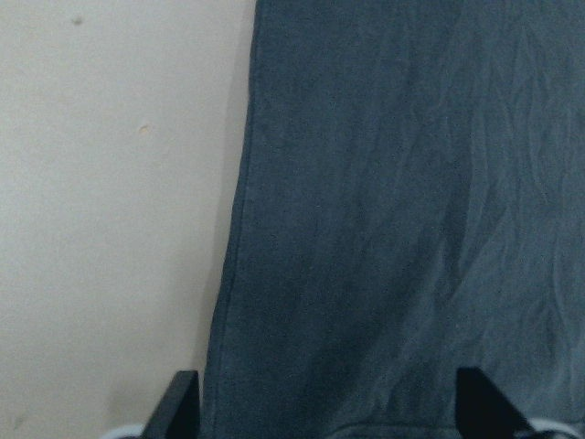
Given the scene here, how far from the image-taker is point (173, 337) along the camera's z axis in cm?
19.2

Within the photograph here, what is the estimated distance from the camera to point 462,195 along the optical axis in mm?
249

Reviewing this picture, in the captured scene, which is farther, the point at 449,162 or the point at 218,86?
the point at 449,162

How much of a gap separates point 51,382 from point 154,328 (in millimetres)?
44

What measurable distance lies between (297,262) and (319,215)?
0.089 ft

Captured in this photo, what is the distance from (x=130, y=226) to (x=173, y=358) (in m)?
0.062

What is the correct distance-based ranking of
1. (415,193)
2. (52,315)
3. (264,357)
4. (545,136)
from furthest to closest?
(545,136) → (415,193) → (264,357) → (52,315)

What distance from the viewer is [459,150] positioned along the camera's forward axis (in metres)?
0.252

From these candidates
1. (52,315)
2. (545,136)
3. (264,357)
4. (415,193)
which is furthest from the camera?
(545,136)

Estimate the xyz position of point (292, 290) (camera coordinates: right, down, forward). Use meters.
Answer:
(0.000, 0.034, 0.210)

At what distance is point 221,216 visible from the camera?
20.4cm

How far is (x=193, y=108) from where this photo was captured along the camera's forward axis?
20.5 cm

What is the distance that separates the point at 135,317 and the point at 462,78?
227 mm

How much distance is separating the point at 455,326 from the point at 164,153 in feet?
0.591

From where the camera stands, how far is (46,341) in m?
0.173

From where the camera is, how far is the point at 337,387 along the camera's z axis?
0.687 feet

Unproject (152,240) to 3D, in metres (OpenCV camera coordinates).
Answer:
(-0.064, 0.009, 0.192)

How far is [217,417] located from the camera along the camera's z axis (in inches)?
7.52

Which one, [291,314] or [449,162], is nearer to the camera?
[291,314]

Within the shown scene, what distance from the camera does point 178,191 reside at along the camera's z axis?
0.652ft

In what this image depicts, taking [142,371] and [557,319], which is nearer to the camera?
[142,371]

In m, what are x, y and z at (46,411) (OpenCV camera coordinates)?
(-0.100, 0.077, 0.171)

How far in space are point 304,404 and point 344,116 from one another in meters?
0.148
